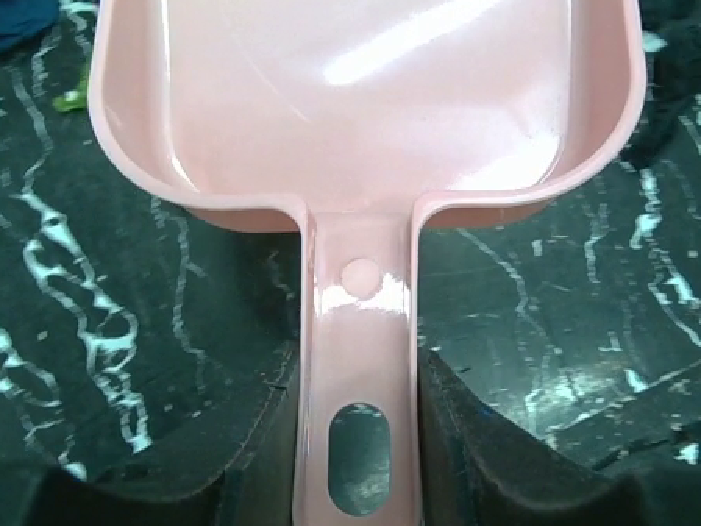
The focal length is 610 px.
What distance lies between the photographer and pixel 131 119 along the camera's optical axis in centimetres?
16.5

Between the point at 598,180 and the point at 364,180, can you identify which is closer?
the point at 364,180

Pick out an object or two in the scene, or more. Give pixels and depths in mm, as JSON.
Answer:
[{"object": "pan", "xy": [364, 49], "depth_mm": 181}]

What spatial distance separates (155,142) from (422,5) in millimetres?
87

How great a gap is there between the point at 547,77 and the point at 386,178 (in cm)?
5.5

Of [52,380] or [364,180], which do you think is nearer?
[364,180]

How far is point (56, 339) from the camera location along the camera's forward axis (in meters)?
0.301

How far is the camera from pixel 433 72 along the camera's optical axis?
7.06 inches

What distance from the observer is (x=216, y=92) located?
0.181 m

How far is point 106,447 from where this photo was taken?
0.964 feet

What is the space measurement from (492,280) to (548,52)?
0.514 ft

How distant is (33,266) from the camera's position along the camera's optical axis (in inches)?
12.04

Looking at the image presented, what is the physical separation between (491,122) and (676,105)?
0.698 feet

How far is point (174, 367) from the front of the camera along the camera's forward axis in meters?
0.301

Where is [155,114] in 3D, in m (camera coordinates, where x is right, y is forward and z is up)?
(-0.056, 0.177, 0.042)

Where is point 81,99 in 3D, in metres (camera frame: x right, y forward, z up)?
(-0.137, 0.319, 0.084)

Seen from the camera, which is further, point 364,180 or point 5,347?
point 5,347

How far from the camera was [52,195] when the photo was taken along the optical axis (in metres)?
0.312
